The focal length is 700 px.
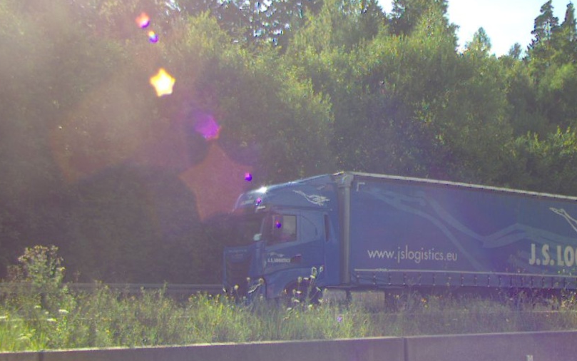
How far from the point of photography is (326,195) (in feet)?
65.4

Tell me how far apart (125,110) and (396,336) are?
898 inches

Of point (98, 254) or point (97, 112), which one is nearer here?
point (98, 254)

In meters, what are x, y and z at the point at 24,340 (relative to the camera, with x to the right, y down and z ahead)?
(-2.14, 1.25, 5.64)

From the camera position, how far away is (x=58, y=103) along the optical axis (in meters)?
27.6

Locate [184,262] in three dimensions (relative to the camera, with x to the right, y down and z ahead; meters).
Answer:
(-4.37, 3.35, 29.57)

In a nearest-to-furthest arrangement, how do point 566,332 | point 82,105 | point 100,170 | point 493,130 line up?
point 566,332
point 100,170
point 82,105
point 493,130

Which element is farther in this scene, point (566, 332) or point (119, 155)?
point (119, 155)

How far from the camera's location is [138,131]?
29.1m

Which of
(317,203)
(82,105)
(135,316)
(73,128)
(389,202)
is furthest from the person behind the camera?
(82,105)

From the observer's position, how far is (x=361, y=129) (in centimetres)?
3367

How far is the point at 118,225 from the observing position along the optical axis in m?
27.3

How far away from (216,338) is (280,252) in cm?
1453

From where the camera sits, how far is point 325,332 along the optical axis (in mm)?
6749

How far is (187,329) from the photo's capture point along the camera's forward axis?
646 cm

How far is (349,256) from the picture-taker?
20.0 metres

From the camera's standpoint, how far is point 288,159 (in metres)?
30.5

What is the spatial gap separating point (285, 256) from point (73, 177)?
1041cm

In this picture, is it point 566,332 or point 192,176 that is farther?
point 192,176

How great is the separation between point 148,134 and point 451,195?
12.5m

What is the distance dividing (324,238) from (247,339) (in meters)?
15.2

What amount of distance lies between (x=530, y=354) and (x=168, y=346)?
4322 millimetres

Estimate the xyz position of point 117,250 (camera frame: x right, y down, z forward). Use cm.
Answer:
(-664, 264, 2737)
